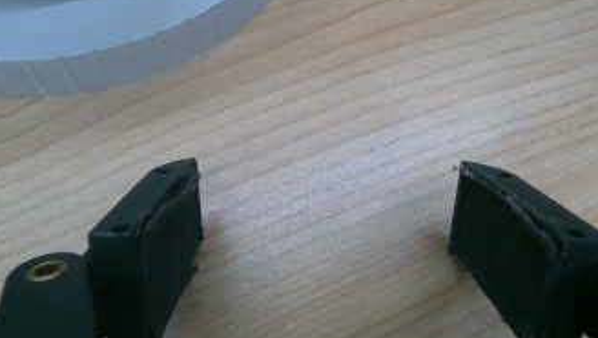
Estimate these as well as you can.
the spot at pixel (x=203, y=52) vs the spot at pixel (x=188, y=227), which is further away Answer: the spot at pixel (x=203, y=52)
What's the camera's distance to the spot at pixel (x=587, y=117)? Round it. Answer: 0.13 meters
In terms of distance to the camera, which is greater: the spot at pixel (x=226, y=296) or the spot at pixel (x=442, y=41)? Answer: the spot at pixel (x=442, y=41)
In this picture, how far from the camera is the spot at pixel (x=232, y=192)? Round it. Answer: 0.11 meters
